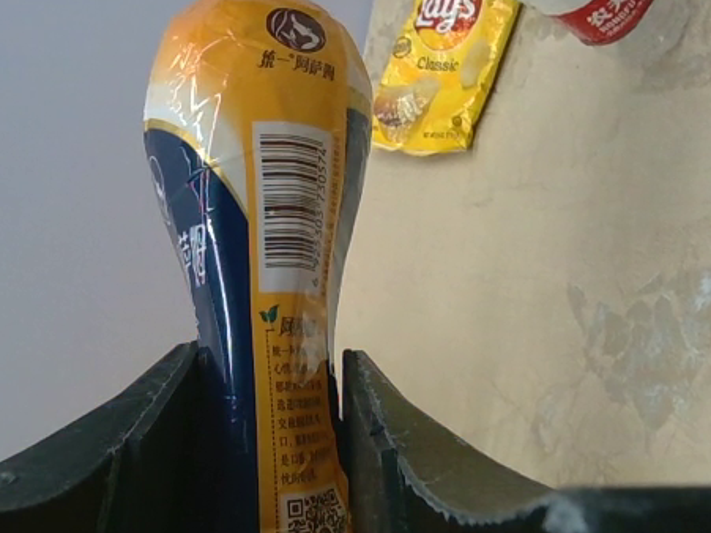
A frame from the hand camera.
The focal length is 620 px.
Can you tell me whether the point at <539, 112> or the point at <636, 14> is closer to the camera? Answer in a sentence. The point at <636, 14> sits closer.
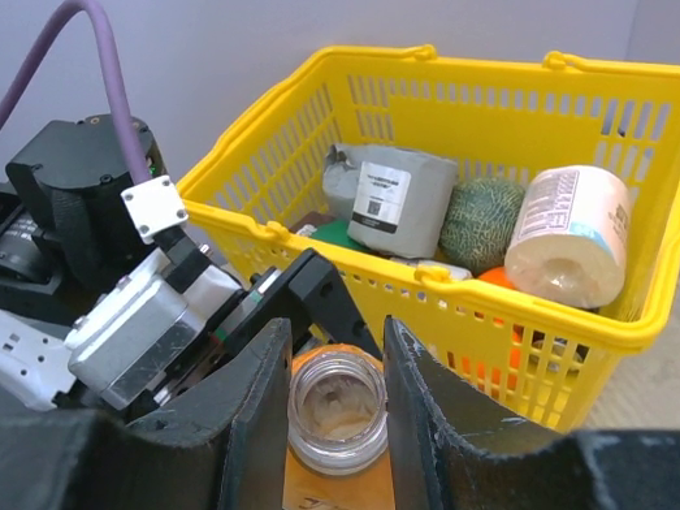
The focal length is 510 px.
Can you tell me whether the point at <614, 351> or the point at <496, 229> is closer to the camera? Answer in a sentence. The point at <614, 351> sits closer.
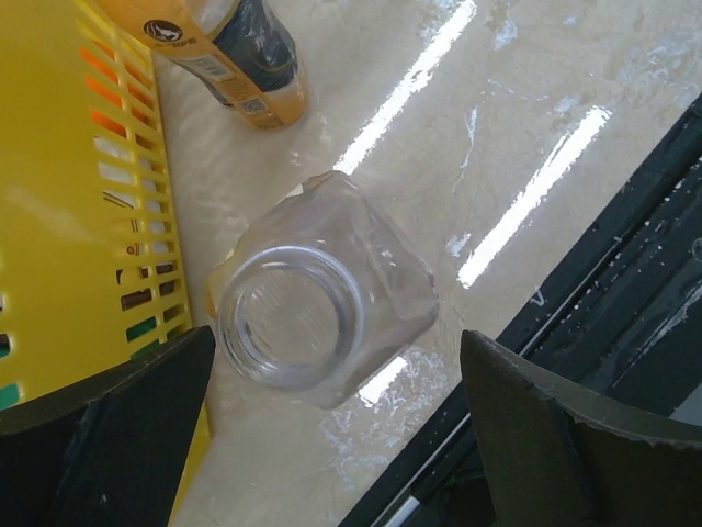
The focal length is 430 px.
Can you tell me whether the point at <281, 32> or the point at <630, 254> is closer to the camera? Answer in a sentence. The point at <281, 32> sits closer.
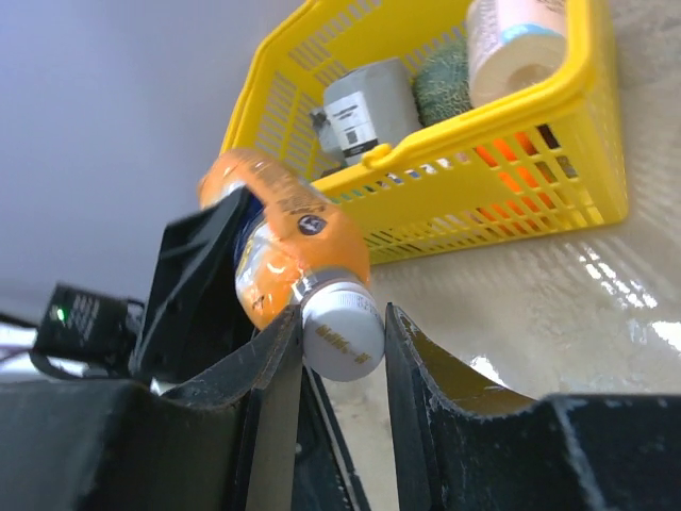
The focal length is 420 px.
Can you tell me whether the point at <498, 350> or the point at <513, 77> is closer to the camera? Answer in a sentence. The point at <513, 77> sits closer.
